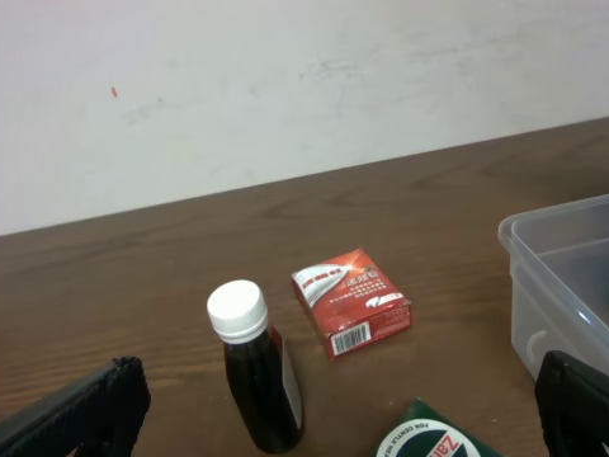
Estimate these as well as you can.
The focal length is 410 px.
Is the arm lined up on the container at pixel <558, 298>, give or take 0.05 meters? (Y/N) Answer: N.
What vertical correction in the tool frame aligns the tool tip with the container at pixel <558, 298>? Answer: 0.052 meters down.
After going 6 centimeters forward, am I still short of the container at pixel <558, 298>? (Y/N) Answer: Y.
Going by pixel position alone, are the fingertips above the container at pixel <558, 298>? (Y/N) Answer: N.
